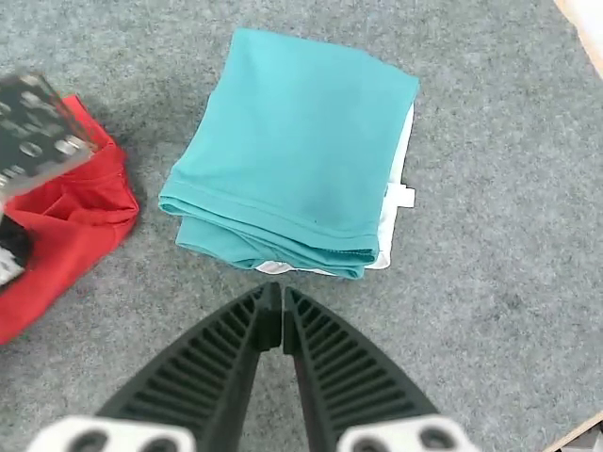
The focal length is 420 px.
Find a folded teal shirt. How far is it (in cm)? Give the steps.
Position in the image: (293, 152)
Edges: (260, 270), (342, 46)
Size in pixels = sqrt((342 - 260)^2 + (270 - 46)^2) = 239 px
Actual size: about 17.5 cm
Depth = focal length * actual size / size in pixels = 420 * 17.5 / 239 = 30.8 cm
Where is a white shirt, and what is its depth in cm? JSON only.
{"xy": [404, 197], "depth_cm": 30.8}
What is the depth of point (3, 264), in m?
0.194
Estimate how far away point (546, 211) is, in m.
0.360
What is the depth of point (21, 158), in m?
0.152
